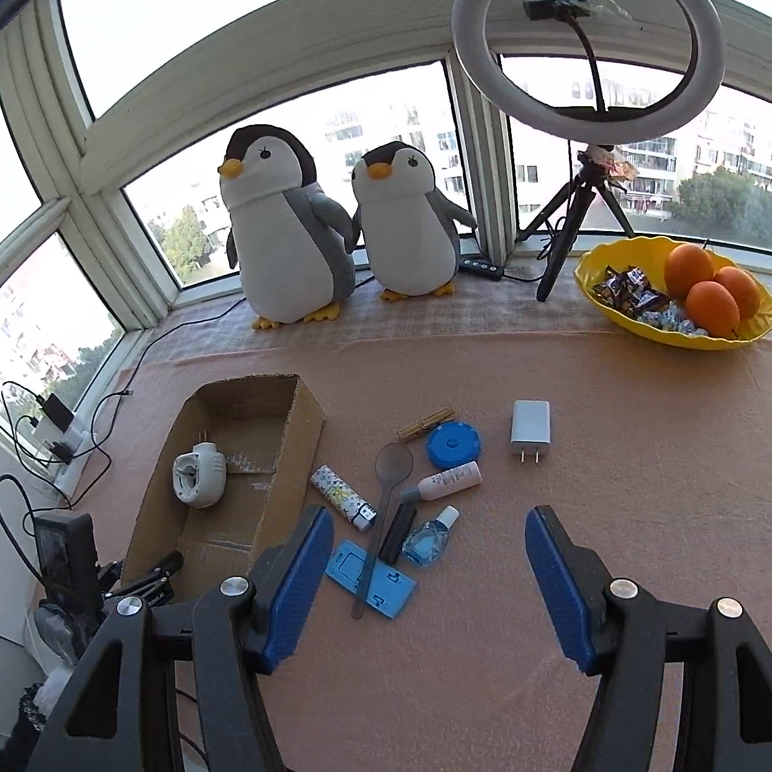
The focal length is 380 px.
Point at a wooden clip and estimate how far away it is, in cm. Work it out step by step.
Pixel: (426, 422)
Edge pixels: (397, 439), (454, 410)
Apparent size = √((454 − 397)² + (439 − 410)²) = 64 px
True size ≈ 6.2 cm
Distance = focal length × true size ÷ apparent size = 380 × 6.2 ÷ 64 = 36.8 cm
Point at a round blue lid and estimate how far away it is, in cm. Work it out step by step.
Pixel: (453, 444)
Edge pixels: (426, 453), (479, 435)
Apparent size = √((479 − 426)² + (453 − 435)²) = 56 px
True size ≈ 5.0 cm
Distance = focal length × true size ÷ apparent size = 380 × 5.0 ÷ 56 = 33.9 cm
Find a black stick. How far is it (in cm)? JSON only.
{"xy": [395, 533], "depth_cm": 30.8}
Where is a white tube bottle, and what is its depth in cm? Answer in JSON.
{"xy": [444, 481], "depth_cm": 32.2}
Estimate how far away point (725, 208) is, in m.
0.411
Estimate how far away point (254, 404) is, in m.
0.414
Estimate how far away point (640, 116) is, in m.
0.258
